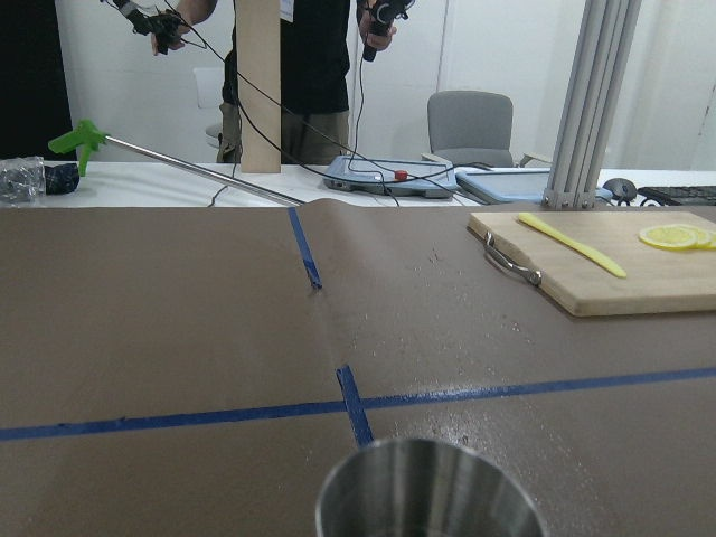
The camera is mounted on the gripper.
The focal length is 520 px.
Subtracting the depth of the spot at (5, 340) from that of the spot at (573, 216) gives twelve inches.
